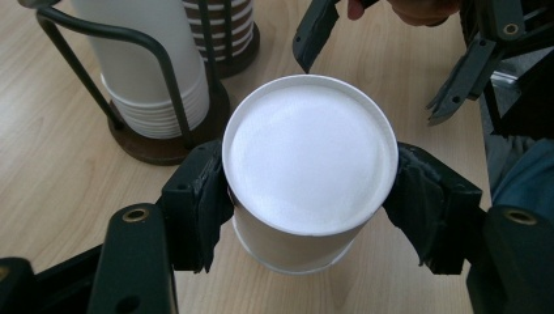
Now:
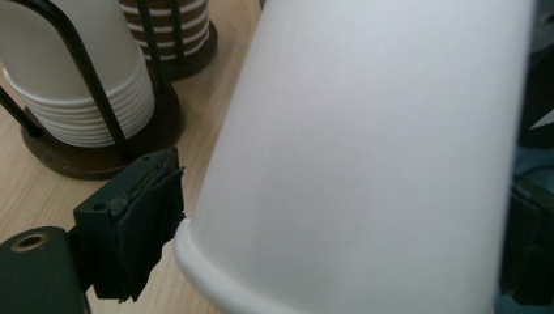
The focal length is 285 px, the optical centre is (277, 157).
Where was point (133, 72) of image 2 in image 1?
[198, 78]
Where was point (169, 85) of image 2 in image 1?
[220, 84]
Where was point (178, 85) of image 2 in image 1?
[226, 83]
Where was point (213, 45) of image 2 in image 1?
[256, 44]
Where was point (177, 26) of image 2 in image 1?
[228, 33]
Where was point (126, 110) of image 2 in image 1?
[191, 109]
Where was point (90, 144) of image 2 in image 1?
[161, 136]
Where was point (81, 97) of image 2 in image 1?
[160, 101]
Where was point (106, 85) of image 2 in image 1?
[181, 92]
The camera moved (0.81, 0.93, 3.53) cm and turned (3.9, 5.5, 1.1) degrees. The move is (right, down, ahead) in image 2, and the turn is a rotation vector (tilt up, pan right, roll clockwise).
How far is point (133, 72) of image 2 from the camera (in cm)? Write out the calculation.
Same point in image 1: (198, 78)
Lens distortion: small
Without the rotation = (198, 78) rotated by (-3.9, -5.5, -1.1) degrees = (168, 98)
Shift in x = 168 - 133 = 35 px
Pixels from centre = 168 - 277 = -109 px
Depth = (focal length · move right - pixels from centre · move ahead) / shift = (285 · 0.81 - (-109) · 3.53) / 35 = (230.85 - (-384.77)) / 35 = 615.62 / 35 = 17.6 cm
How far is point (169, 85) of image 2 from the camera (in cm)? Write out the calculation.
Same point in image 1: (220, 84)
Lens distortion: small
Without the rotation = (220, 84) rotated by (-3.9, -5.5, -1.1) degrees = (191, 104)
Shift in x = 191 - 169 = 22 px
Pixels from centre = 191 - 277 = -86 px
Depth = (focal length · move right - pixels from centre · move ahead) / shift = (285 · 0.81 - (-86) · 3.53) / 22 = (230.85 - (-303.58)) / 22 = 534.43 / 22 = 24.3 cm
